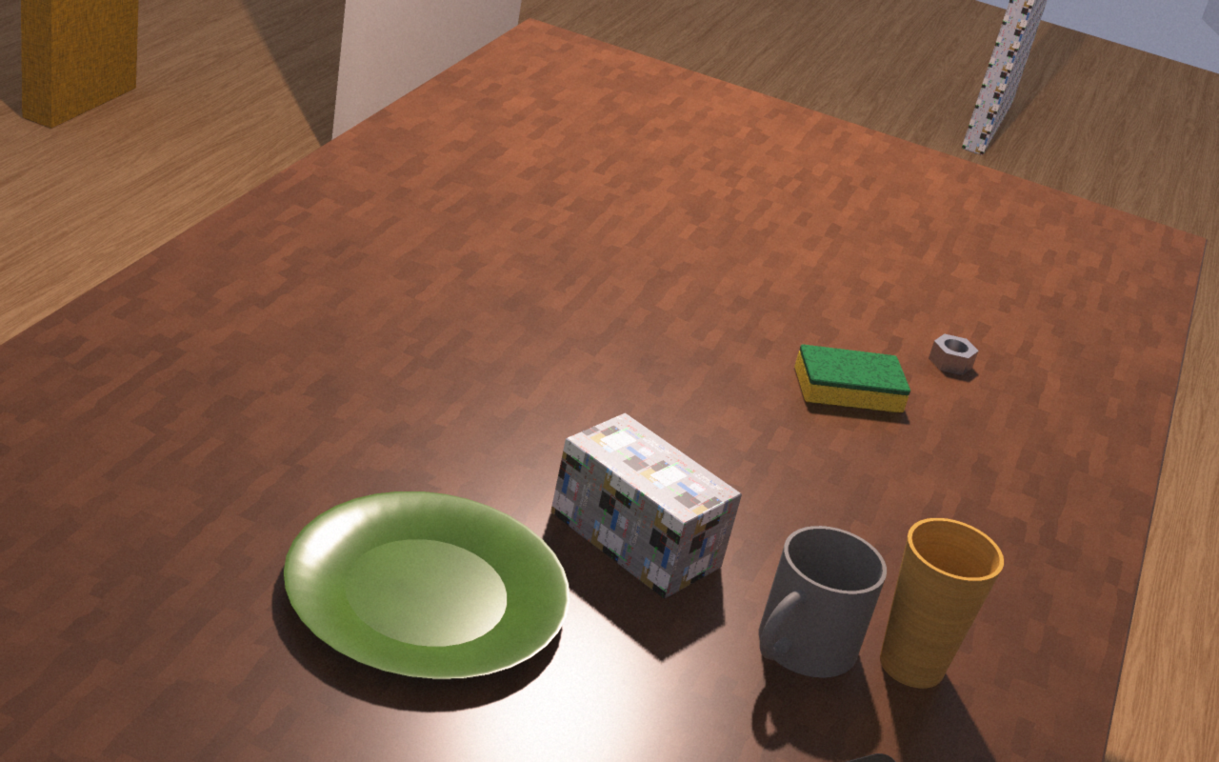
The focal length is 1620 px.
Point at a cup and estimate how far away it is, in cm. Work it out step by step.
Position in the image: (937, 598)
Endpoints: (891, 677), (967, 525)
Apparent span = sqrt((967 - 891)**2 + (677 - 525)**2) = 170 px
Actual span ~ 12.4 cm
Depth = focal length * actual span / apparent span = 1620 * 12.4 / 170 = 118.2 cm
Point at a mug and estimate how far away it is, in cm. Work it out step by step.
Position in the image: (815, 611)
Endpoints: (797, 672), (845, 531)
Apparent span = sqrt((845 - 797)**2 + (672 - 531)**2) = 149 px
Actual span ~ 11.0 cm
Depth = focal length * actual span / apparent span = 1620 * 11.0 / 149 = 119.6 cm
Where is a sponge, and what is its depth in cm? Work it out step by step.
Position in the image: (851, 378)
Endpoints: (796, 372), (909, 385)
Apparent span = sqrt((909 - 796)**2 + (385 - 372)**2) = 114 px
Actual span ~ 10.4 cm
Depth = focal length * actual span / apparent span = 1620 * 10.4 / 114 = 147.8 cm
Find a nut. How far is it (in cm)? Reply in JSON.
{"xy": [953, 354], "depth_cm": 157.7}
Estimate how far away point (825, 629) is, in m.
1.151
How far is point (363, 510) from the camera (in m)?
1.220
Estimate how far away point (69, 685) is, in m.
1.038
